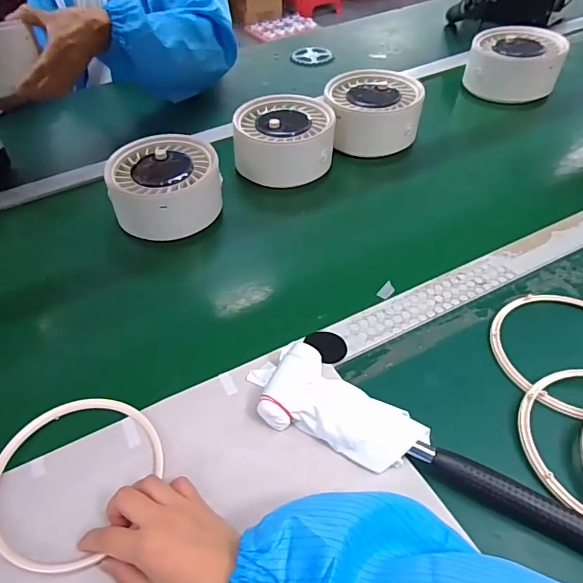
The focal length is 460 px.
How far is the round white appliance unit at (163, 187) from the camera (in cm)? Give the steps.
Endpoints: (104, 179), (222, 179)
Physical size ≈ 15.3 cm
Size in the image = 222 - 104 = 118 px
Distance = focal length * physical size / size in the image = 460 * 15.3 / 118 = 59.6 cm
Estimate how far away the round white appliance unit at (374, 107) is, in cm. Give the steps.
Endpoints: (323, 96), (425, 96)
Physical size ≈ 15.4 cm
Size in the image = 425 - 323 = 102 px
Distance = focal length * physical size / size in the image = 460 * 15.4 / 102 = 69.5 cm
